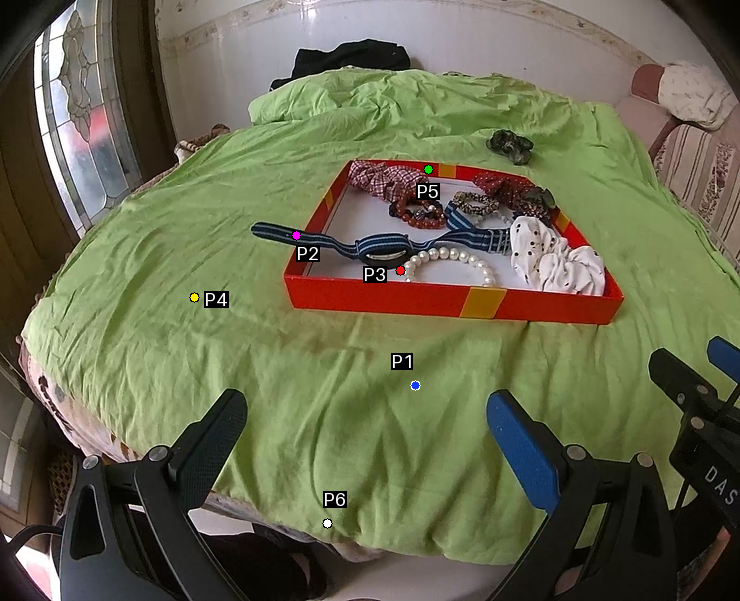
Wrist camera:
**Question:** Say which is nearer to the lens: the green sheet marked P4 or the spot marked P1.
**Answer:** The spot marked P1.

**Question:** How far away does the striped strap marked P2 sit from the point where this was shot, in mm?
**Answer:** 211 millimeters.

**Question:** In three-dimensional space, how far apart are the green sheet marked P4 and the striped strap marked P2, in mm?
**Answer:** 102 millimeters.

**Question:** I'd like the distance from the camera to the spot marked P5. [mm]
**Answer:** 360 millimeters.

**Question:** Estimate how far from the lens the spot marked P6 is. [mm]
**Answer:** 112 millimeters.

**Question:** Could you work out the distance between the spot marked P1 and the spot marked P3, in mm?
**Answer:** 104 millimeters.

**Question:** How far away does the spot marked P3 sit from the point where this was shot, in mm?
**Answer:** 225 millimeters.

